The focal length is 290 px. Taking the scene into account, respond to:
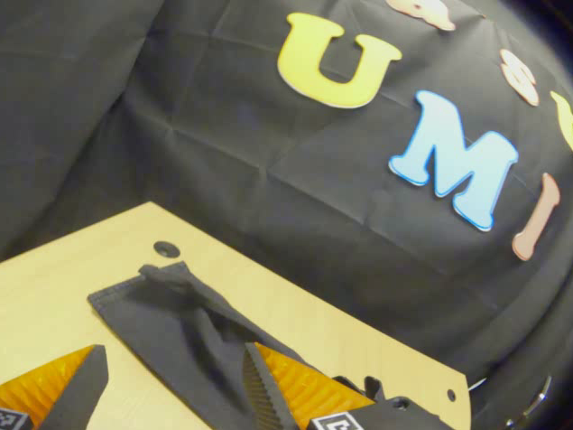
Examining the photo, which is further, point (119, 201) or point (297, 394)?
point (119, 201)

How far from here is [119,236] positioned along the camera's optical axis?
0.527m

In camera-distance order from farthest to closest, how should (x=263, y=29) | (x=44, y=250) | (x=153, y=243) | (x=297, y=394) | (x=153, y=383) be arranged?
(x=263, y=29), (x=153, y=243), (x=44, y=250), (x=153, y=383), (x=297, y=394)

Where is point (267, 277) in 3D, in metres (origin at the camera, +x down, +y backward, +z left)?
(0.170, -0.686, 0.041)

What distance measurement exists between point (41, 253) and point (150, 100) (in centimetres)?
85.7

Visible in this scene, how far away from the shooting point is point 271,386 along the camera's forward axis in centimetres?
10.2

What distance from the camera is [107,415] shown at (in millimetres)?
199

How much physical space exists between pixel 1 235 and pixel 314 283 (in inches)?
46.71

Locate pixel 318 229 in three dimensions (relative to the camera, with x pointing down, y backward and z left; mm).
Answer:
(47, -892, -102)

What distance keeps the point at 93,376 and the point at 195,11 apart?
127.9cm

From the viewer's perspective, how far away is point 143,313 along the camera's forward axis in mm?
370

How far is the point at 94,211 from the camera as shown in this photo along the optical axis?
1.097 m

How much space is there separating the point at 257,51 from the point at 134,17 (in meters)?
0.569

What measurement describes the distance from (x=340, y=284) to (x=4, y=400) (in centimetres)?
91.9

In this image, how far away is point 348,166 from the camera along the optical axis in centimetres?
85.3

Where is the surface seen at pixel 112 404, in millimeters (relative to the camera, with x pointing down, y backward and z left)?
(247, -215, 171)

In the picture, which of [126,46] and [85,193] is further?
[85,193]

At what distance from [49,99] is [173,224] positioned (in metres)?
0.708

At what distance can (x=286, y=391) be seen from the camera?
10.0 cm

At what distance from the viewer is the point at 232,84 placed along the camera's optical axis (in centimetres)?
87.7

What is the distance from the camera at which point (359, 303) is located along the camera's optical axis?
896mm

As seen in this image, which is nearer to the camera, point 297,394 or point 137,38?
point 297,394

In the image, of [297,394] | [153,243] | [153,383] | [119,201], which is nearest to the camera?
[297,394]
